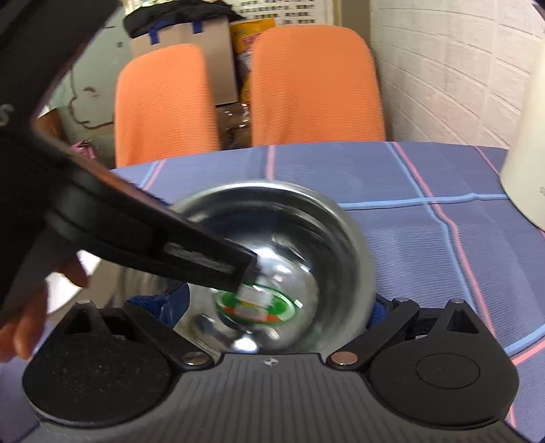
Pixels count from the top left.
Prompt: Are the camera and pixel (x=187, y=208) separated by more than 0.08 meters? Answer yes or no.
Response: Yes.

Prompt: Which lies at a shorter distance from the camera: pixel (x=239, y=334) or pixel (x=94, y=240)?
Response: pixel (x=94, y=240)

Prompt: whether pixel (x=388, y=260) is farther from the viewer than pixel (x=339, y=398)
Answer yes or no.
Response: Yes.

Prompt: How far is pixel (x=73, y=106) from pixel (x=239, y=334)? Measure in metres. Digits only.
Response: 1.700

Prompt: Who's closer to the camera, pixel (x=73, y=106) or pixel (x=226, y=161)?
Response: pixel (x=226, y=161)

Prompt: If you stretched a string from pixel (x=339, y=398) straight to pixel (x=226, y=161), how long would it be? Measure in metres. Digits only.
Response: 0.277

